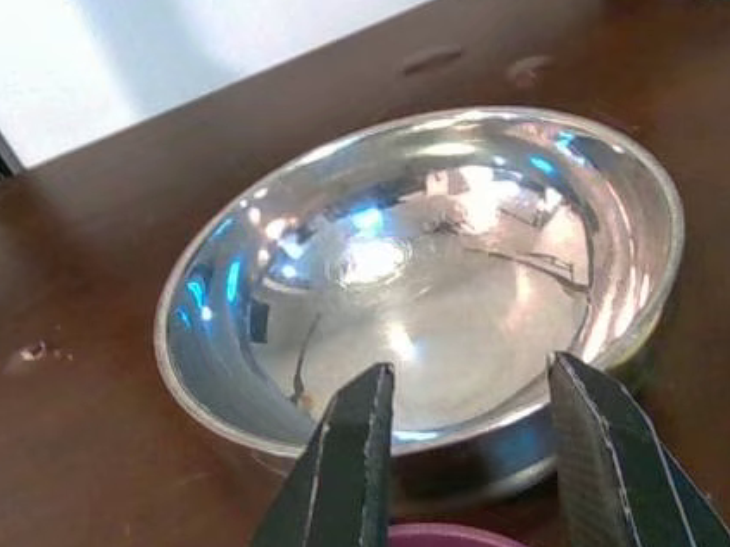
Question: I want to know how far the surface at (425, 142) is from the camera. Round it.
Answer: 12 in

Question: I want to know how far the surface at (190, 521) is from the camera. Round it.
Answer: 11 in

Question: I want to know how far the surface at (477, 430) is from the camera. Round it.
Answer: 7 in

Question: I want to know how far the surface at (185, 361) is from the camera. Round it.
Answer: 9 in

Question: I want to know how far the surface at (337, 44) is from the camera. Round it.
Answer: 24 in

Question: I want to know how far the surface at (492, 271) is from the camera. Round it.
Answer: 11 in

